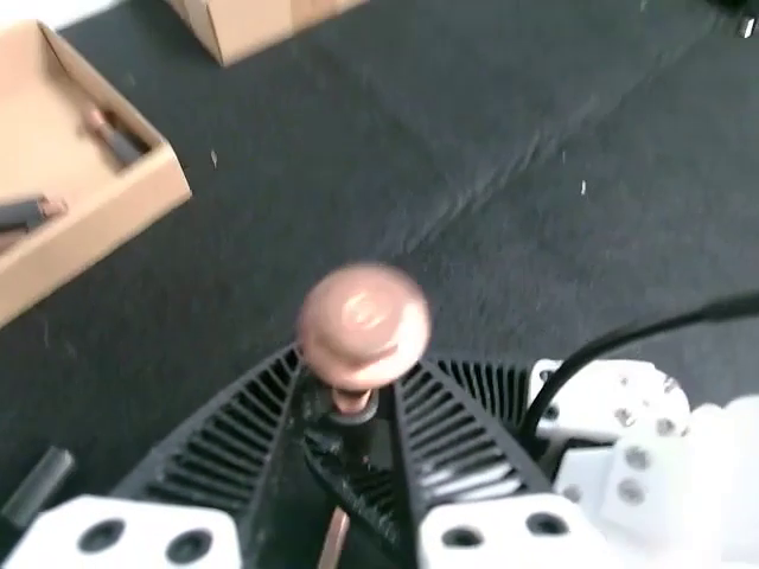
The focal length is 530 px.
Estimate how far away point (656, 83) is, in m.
0.408
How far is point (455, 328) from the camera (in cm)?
30.8
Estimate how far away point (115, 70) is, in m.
0.390
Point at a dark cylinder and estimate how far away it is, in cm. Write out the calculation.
Pixel: (34, 487)
Edges: (26, 477), (51, 497)
Size in pixels = √((51 − 26)² + (497 − 477)²) = 32 px
True size ≈ 1.5 cm
Depth = focal length × true size / size in pixels = 530 × 1.5 / 32 = 24.8 cm
